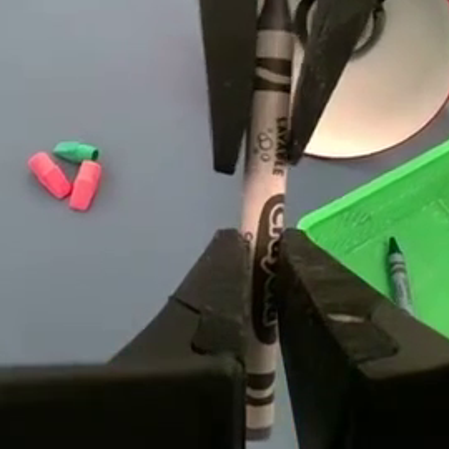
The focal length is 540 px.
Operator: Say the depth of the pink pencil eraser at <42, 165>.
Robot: Approx. 27.0 cm
